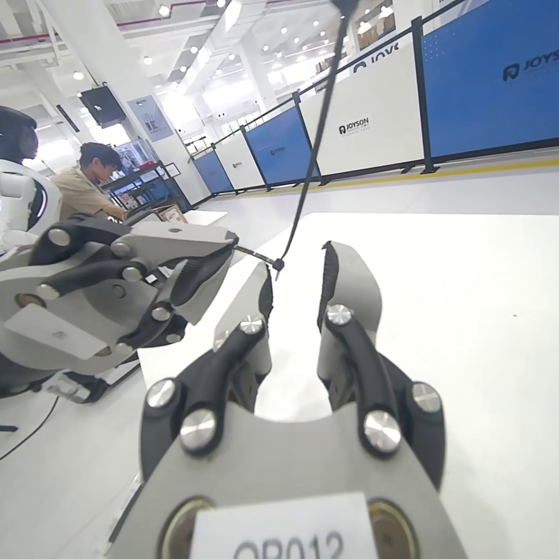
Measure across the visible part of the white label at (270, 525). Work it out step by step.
Physical span: about 3.2 cm
Endpoints: (195, 525), (370, 525)
Span in pixels = 370 - 195 = 175 px
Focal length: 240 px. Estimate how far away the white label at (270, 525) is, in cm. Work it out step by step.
Distance = focal length * physical span / span in pixels = 240 * 3.2 / 175 = 4.4 cm
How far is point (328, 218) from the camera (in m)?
0.645
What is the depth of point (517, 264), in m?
0.315
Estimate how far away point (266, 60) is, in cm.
475.8
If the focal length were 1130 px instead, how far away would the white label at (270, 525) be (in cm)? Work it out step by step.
Distance = focal length * physical span / span in pixels = 1130 * 3.2 / 175 = 20.7 cm
